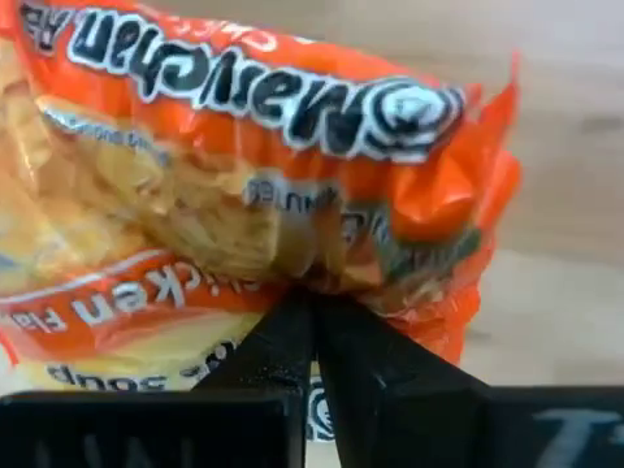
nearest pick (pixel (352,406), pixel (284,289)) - pixel (352,406)
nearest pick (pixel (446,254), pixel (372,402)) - pixel (372,402)
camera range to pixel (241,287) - 9.6cm
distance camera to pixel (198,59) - 8.1cm
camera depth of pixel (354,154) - 7.8cm
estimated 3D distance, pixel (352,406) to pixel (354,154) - 4.5cm
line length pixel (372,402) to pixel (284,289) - 3.8cm
